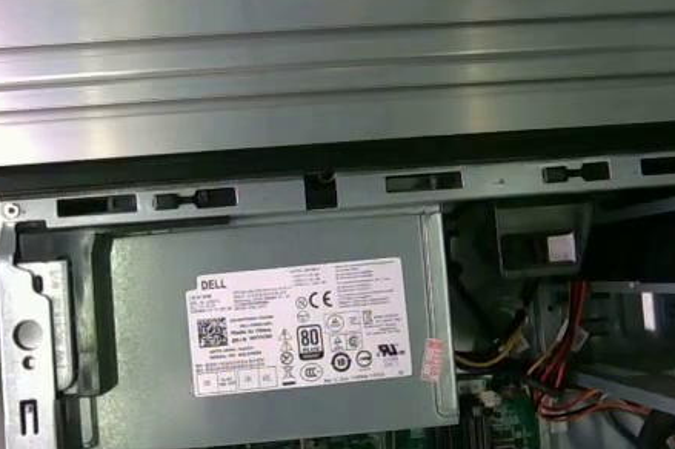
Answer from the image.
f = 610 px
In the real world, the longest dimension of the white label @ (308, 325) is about 3.0 inches.
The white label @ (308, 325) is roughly 1.7 inches across.
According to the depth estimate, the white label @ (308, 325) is 8.5 inches from the camera.
